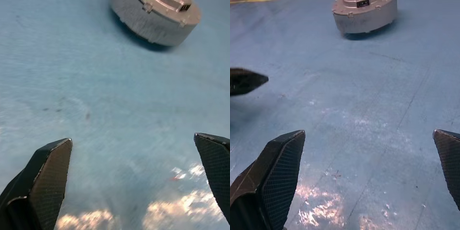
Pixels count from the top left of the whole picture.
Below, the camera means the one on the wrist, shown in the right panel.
**Question:** I'd like the distance from the camera to the housing at x=365, y=16. (in inches)
**Answer:** 9.9 inches

**Question:** Please compare the point at x=243, y=110 and the point at x=324, y=159 and say which is nearer to the camera.
**Answer:** the point at x=324, y=159

**Question:** How far are the housing at x=365, y=16 and the point at x=380, y=160 from each other (inches)?
**Answer:** 7.9 inches

**Question:** Okay, the point at x=380, y=160 versus the point at x=299, y=135: which one's closer to the camera?
**Answer:** the point at x=299, y=135

**Question:** How far from the camera would you say the point at x=411, y=117 is (inches)?
**Answer:** 6.4 inches

**Question:** which is deeper the point at x=341, y=197 or the point at x=334, y=124
**Answer:** the point at x=334, y=124

**Question:** Any idea how far the point at x=341, y=197 is from the point at x=411, y=117 (inches)?
**Answer:** 3.4 inches

